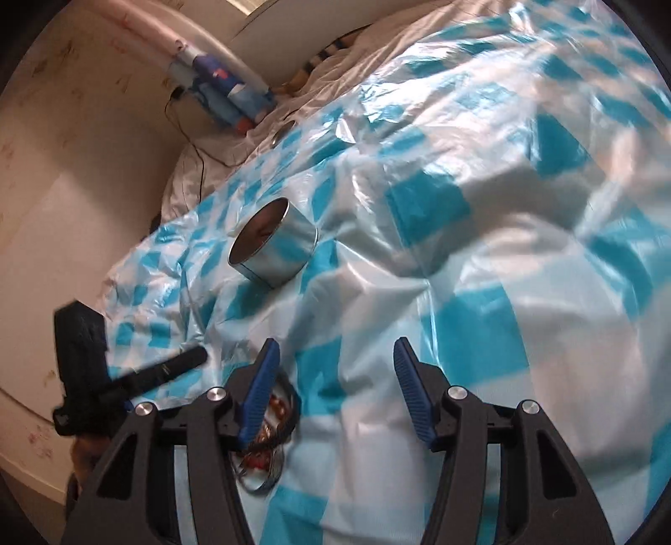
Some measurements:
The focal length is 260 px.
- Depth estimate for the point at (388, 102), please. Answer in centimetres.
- approx. 31.2 centimetres
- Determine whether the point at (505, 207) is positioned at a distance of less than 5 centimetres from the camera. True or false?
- false
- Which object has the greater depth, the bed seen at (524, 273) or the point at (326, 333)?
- the point at (326, 333)
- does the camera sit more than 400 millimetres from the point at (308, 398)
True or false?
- false
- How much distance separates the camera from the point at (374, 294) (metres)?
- approx. 0.171 metres
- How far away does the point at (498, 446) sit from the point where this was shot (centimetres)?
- approx. 7.7 centimetres
